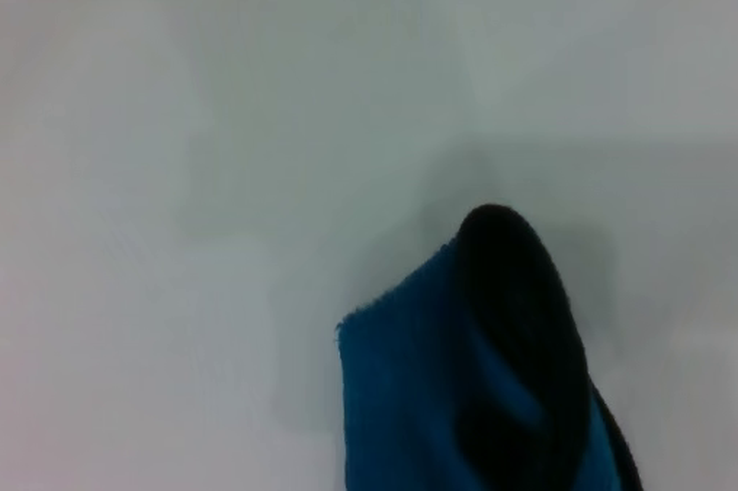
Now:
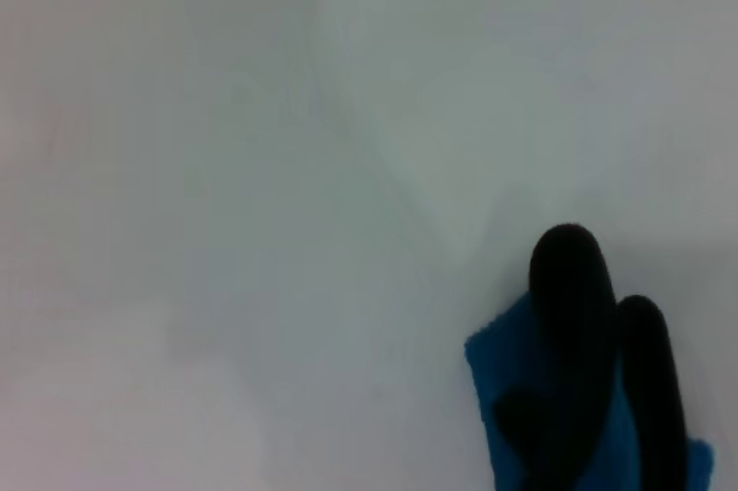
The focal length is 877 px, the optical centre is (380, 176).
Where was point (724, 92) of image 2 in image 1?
out of view
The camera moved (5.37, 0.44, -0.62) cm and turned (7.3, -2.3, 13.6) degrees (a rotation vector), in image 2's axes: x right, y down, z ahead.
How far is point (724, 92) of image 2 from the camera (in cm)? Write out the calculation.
Same point in image 1: out of view, so can't triangulate
Estimated depth ≈ 23.7 cm
